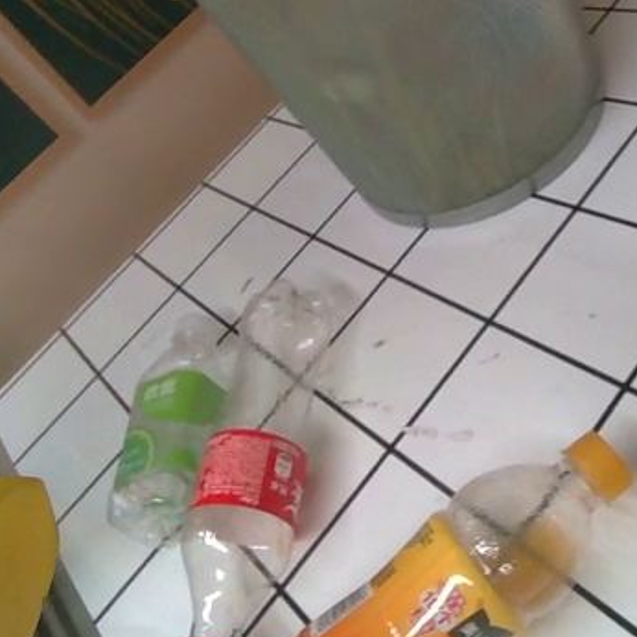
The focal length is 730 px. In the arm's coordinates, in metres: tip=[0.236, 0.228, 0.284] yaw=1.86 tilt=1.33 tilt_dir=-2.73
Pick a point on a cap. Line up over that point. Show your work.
Cap: pixel (590, 455)
Going straight down, the gripper lands: below the image
Error right in the image ≈ -0.011 m
Error up in the image ≈ 0.133 m
Image right, in the arm's axes = (cos(yaw), sin(yaw)) = (cos(1.86), sin(1.86)) = (-0.285, 0.958)
Image up, in the arm's axes = (-sin(yaw), cos(yaw)) = (-0.958, -0.285)
Move = error right * image right + error up * image up = -0.011 * (-0.285, 0.958) + 0.133 * (-0.958, -0.285) = (-0.124, -0.048) m
Goal = tip + move = (0.236, 0.228) + (-0.124, -0.048) = (0.112, 0.180) m
Distance to move = sqrt((-0.124)^2 + (-0.048)^2) = 0.133 m
Lined up already (within 0.02 m)? 0.133 >= 0.02, so no
